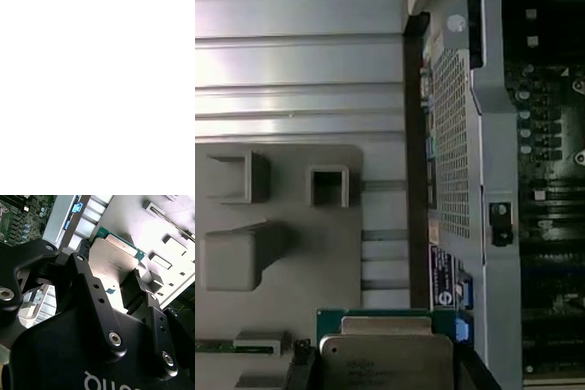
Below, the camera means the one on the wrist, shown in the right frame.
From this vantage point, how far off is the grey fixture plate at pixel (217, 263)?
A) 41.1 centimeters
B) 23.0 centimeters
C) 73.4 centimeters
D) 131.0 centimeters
B)
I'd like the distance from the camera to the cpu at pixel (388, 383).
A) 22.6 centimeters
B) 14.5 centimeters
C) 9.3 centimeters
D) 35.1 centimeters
B)
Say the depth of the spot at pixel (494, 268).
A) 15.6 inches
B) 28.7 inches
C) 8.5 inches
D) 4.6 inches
C)
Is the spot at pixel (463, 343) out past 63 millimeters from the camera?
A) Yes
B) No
A)
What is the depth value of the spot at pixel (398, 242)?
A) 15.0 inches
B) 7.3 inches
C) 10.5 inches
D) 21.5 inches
A)
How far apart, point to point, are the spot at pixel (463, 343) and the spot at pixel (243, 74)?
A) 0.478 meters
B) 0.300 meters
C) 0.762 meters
B)
